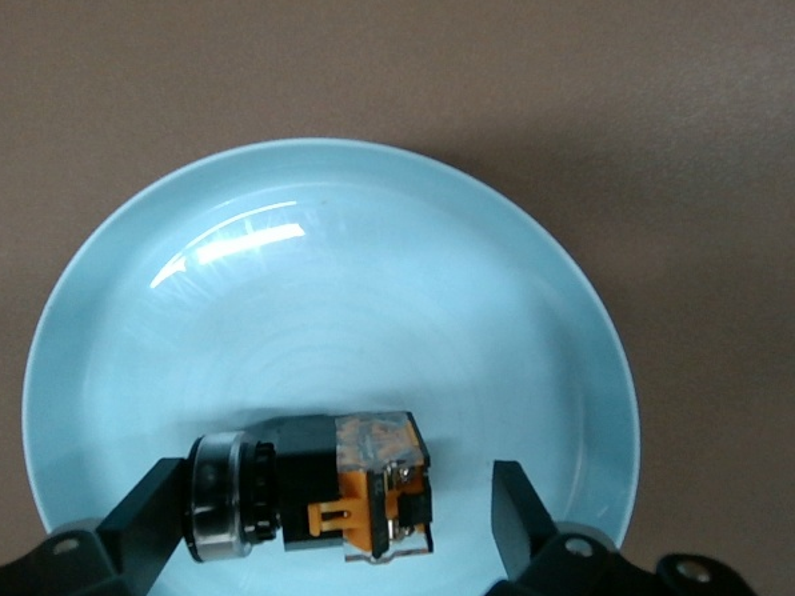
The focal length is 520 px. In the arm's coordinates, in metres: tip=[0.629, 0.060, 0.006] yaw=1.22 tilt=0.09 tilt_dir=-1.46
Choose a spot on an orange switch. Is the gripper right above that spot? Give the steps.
Orange switch: pixel (328, 488)
Spot straight below the gripper: (339, 489)
Error right in the picture ~ 0.001 m
Error up in the picture ~ 0.013 m
Picture right, in the arm's axes = (cos(yaw), sin(yaw)) = (cos(1.22), sin(1.22)) = (0.344, 0.939)
Picture up, in the arm's axes = (-sin(yaw), cos(yaw)) = (-0.939, 0.344)
Move = error right * picture right + error up * picture up = 0.001 * (0.344, 0.939) + 0.013 * (-0.939, 0.344) = (-0.012, 0.005) m
Target = tip + move = (0.629, 0.060) + (-0.012, 0.005) = (0.617, 0.065) m
Length of the move = sqrt((-0.012)**2 + 0.005**2) = 0.013 m
Lined up (within 0.02 m)? 0.013 < 0.02, so yes
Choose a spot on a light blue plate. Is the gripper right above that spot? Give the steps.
Light blue plate: pixel (328, 275)
Spot straight below the gripper: (339, 489)
Error right in the picture ~ -0.002 m
Error up in the picture ~ 0.069 m
Picture right, in the arm's axes = (cos(yaw), sin(yaw)) = (cos(1.22), sin(1.22)) = (0.344, 0.939)
Picture up, in the arm's axes = (-sin(yaw), cos(yaw)) = (-0.939, 0.344)
Move = error right * picture right + error up * picture up = -0.002 * (0.344, 0.939) + 0.069 * (-0.939, 0.344) = (-0.065, 0.022) m
Target = tip + move = (0.629, 0.060) + (-0.065, 0.022) = (0.564, 0.082) m
Length of the move = sqrt((-0.065)**2 + 0.022**2) = 0.069 m
Lined up (within 0.02 m)? 0.069 >= 0.02, so no
